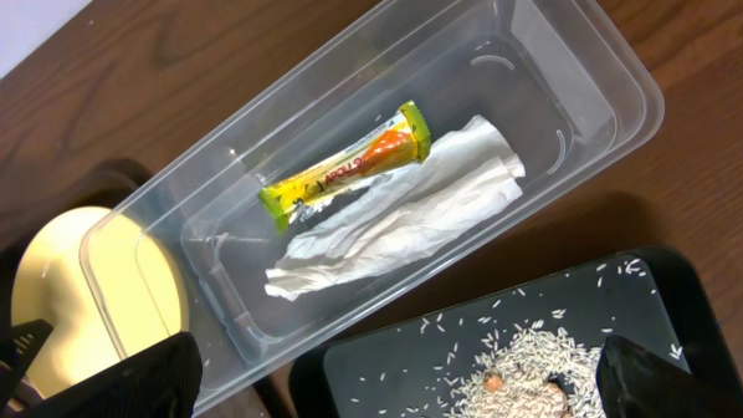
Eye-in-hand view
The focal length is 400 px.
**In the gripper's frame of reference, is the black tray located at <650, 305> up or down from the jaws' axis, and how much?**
down by 9 centimeters

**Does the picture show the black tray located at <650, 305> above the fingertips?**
yes

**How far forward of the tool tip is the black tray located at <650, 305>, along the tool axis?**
about 15 centimeters

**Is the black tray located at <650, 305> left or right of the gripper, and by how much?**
right by 17 centimeters

